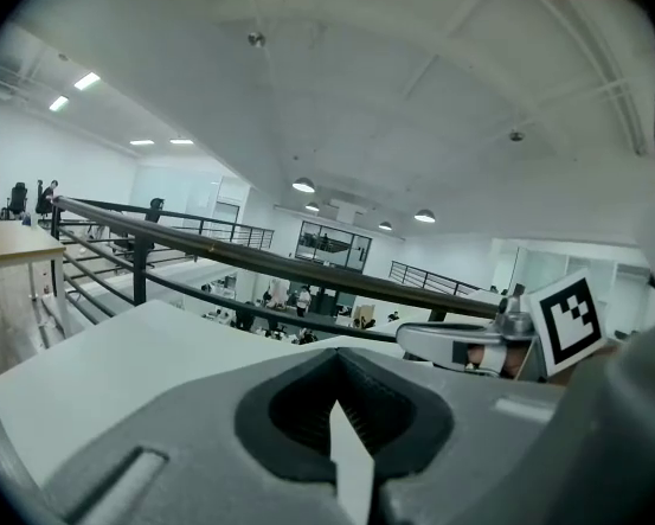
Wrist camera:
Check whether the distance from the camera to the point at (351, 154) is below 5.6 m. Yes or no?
yes

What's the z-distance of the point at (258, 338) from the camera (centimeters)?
53.9 cm

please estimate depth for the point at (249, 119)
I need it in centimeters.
295.6 cm

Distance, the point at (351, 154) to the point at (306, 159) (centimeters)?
148.7 cm

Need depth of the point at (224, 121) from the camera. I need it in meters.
2.418 m

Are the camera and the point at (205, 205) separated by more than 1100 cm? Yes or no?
no

